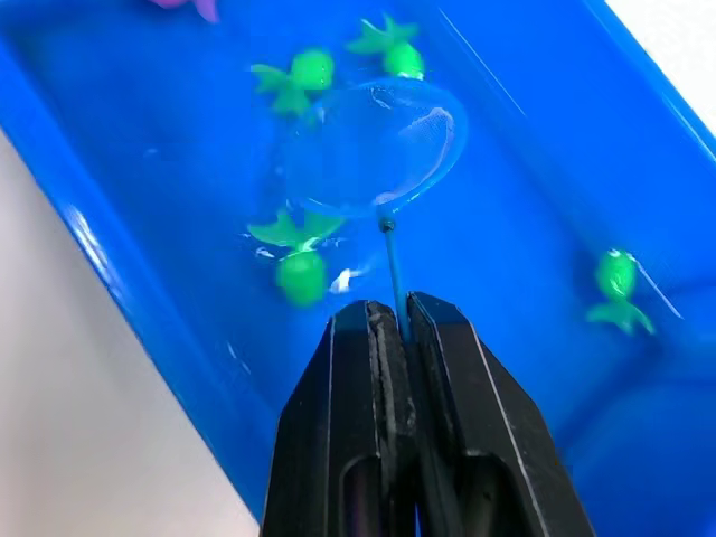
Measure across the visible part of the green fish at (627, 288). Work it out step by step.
Physical size ~ 3.2 cm
Edge pixels: (620, 327), (634, 258)
Size in the image = sqrt((634 - 620)**2 + (327 - 258)**2) = 70 px
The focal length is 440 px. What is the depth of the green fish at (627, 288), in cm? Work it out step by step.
Depth = focal length * physical size / size in the image = 440 * 3.2 / 70 = 20.1 cm
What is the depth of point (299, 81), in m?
0.181
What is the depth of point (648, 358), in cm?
19.2
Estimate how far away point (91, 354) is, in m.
0.149
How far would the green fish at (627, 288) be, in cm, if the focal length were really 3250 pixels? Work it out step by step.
Depth = focal length * physical size / size in the image = 3250 * 3.2 / 70 = 148.6 cm
